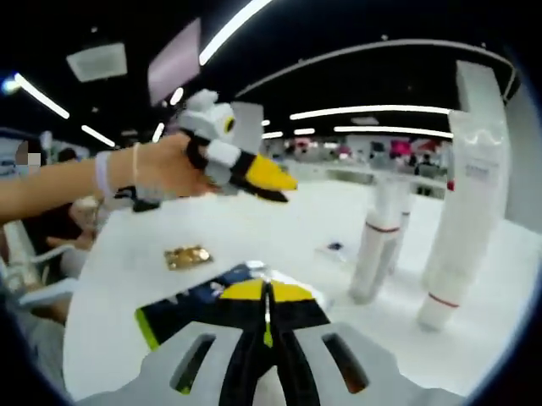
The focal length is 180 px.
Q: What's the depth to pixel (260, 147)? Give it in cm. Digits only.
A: 458.7
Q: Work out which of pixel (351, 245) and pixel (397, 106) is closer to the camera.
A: pixel (351, 245)
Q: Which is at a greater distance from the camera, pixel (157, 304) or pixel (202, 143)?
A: pixel (202, 143)
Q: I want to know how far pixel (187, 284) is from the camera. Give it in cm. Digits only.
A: 17.7
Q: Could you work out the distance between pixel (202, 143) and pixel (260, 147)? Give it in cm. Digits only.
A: 462.1
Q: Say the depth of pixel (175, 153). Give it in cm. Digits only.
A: 19.7
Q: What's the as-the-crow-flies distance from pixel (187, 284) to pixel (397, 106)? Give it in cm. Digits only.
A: 478.0
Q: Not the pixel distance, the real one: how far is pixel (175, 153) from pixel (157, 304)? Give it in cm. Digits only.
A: 17.6
